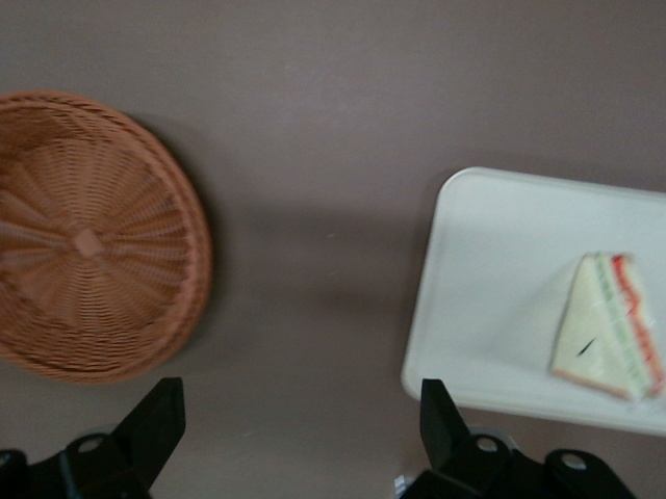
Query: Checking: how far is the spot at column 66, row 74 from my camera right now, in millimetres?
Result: 402 mm
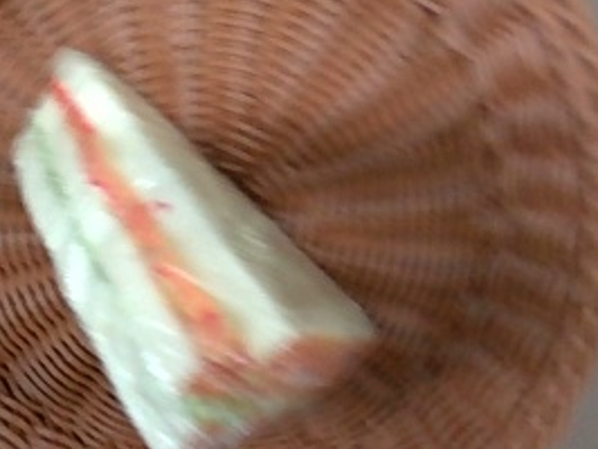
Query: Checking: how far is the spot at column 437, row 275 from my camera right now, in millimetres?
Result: 332 mm
